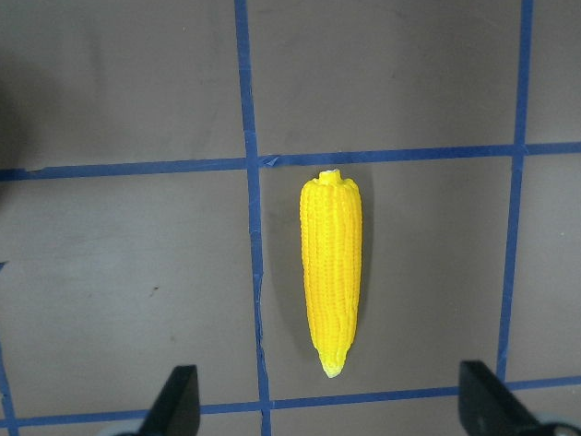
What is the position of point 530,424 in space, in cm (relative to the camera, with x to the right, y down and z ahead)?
(6.2, 5.3, 10.9)

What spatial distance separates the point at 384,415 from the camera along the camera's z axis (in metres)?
0.445

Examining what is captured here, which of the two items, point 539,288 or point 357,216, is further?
point 539,288

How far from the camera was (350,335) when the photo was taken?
380 millimetres

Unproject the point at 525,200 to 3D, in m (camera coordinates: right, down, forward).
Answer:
(0.218, -0.016, 0.396)

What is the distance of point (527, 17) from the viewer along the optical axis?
1.169ft

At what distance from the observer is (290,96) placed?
36.2 centimetres

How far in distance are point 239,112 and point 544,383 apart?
0.417 m

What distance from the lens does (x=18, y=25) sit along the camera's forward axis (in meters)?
0.336

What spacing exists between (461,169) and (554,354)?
22.7 centimetres

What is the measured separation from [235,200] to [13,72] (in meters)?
0.205

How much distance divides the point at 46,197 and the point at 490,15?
16.01 inches

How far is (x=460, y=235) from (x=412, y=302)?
79 millimetres

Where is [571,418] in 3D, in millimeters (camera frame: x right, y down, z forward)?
(306, 218, 460)

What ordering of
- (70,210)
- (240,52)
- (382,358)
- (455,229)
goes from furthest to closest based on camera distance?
(382,358) > (455,229) > (70,210) > (240,52)

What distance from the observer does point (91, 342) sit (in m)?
0.406

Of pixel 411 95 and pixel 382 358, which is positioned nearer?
pixel 411 95

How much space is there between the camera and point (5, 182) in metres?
0.365

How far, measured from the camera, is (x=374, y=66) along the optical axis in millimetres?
360

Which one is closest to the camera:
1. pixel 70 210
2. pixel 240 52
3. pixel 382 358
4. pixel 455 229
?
pixel 240 52

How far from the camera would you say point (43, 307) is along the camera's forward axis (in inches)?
15.55

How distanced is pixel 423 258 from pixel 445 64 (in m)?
0.174

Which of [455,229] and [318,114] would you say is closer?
[318,114]
